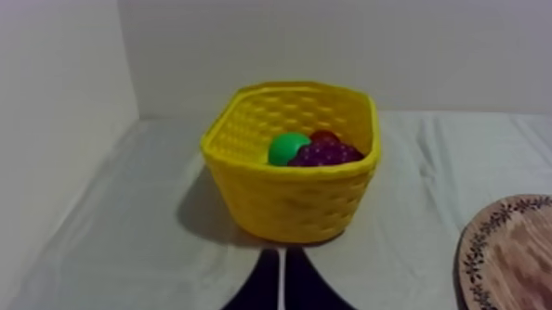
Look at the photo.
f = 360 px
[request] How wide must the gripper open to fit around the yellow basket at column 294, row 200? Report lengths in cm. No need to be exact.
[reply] Just about 17 cm.
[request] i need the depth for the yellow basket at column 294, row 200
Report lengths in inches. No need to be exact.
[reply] About 14 in.
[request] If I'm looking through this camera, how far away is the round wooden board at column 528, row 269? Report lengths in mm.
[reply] The depth is 311 mm.
